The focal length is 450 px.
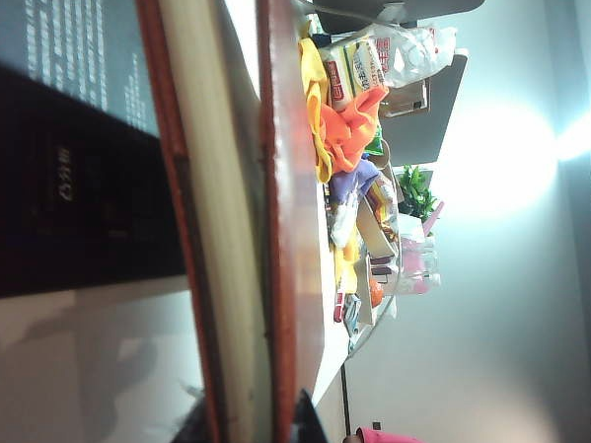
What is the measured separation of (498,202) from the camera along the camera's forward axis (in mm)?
4424

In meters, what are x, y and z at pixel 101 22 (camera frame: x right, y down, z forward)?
(-0.084, -0.086, 0.196)

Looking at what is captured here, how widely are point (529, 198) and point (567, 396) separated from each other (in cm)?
198.4

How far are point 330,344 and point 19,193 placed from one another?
2.256 ft

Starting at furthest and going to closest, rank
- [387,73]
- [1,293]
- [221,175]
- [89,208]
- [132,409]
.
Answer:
[387,73]
[132,409]
[89,208]
[1,293]
[221,175]

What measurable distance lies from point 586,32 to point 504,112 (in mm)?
970

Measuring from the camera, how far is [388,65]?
0.87 m

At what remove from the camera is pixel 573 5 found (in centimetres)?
433.3

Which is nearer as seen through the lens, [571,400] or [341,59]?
[341,59]

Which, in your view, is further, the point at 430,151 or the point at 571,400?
the point at 571,400

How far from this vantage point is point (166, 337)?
26.7 cm

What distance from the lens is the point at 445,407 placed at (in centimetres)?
449.5

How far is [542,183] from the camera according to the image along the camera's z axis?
440.3 cm

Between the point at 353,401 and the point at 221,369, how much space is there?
4929 mm

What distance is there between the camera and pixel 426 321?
4505 mm

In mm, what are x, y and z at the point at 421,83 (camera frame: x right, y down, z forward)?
(267, -292, 952)

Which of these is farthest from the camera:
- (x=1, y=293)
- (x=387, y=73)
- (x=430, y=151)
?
(x=430, y=151)

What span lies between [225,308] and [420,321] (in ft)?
15.51

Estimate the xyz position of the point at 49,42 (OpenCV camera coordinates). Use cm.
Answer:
(-8.9, -6.5, 16.5)

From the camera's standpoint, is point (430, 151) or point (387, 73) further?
point (430, 151)

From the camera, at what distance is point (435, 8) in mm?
886

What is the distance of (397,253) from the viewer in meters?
1.03

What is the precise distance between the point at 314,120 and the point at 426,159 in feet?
4.95
